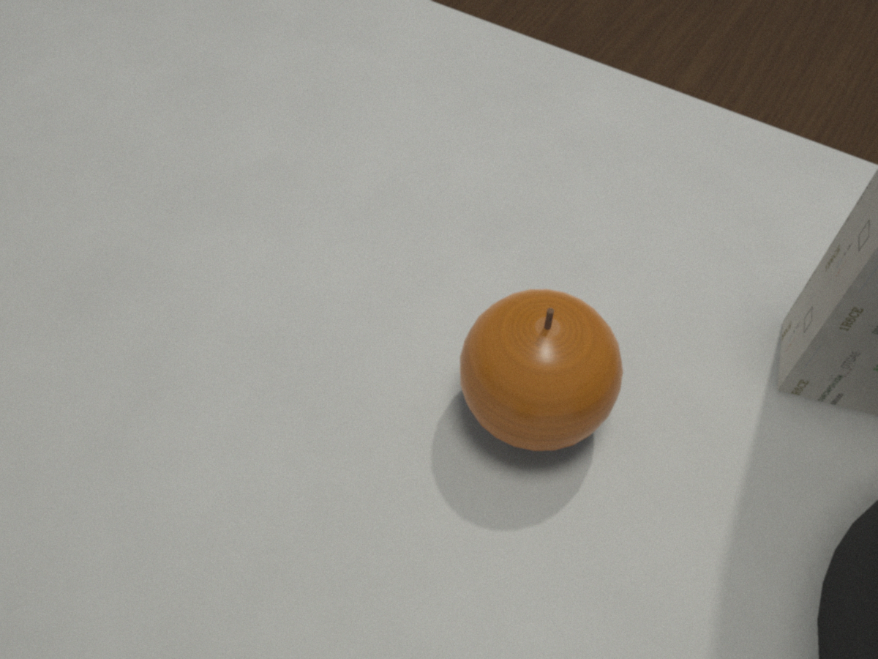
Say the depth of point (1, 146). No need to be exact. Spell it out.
four hundred twenty-one millimetres

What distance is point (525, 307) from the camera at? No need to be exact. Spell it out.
two hundred eighty-four millimetres

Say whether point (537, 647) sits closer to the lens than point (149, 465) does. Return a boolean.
true

